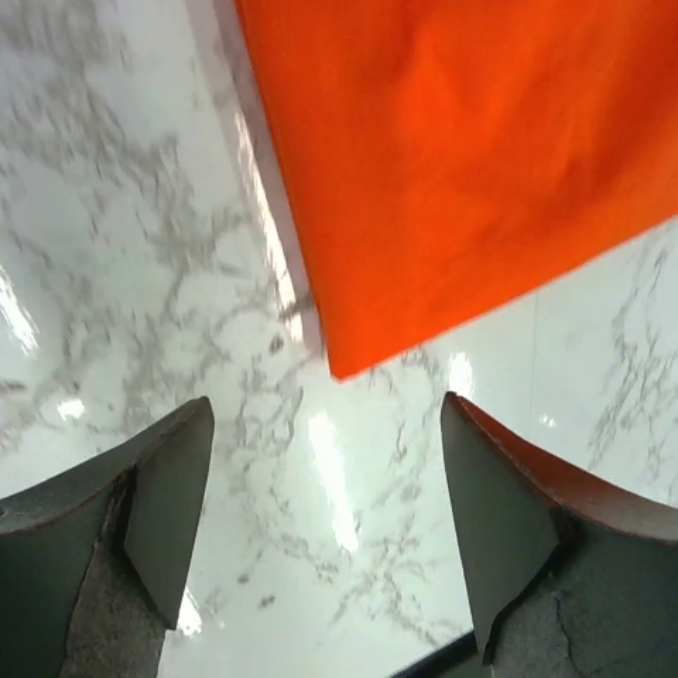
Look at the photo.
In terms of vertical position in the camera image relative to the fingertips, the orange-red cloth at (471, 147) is further up.
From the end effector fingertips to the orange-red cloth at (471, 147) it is 11 cm.
